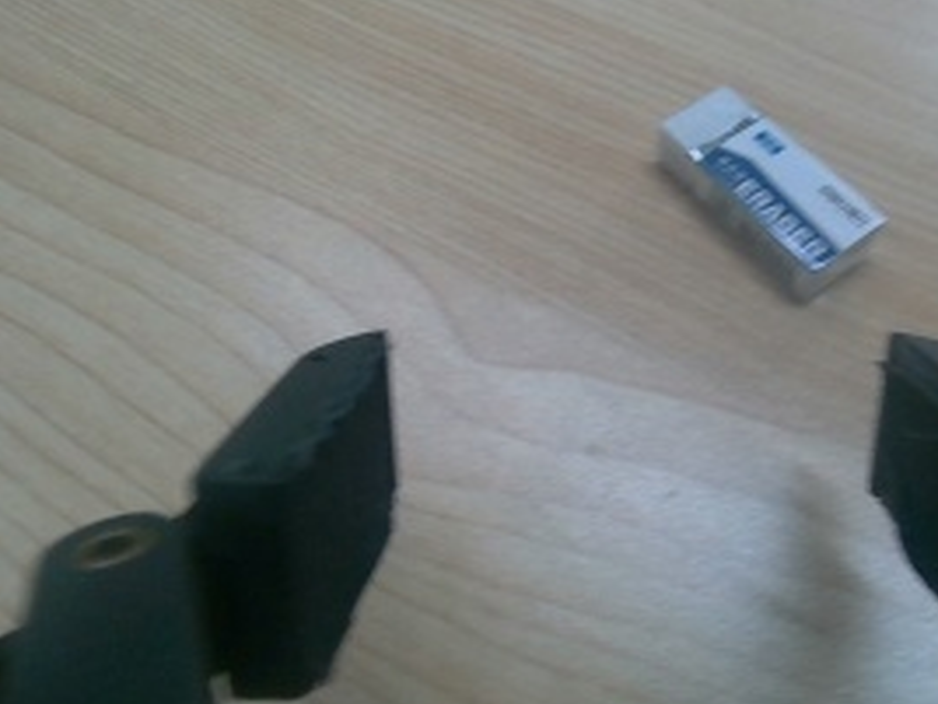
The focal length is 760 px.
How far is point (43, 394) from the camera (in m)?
0.139
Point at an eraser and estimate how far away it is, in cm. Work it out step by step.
Pixel: (771, 190)
Edges: (690, 107), (850, 268)
Span in the image = √((850 − 690)² + (268 − 107)²) = 227 px
Physical span ≈ 4.4 cm
Depth = focal length × physical span / span in the image = 760 × 4.4 / 227 = 14.7 cm
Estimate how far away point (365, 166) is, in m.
0.159
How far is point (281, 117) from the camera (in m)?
0.167
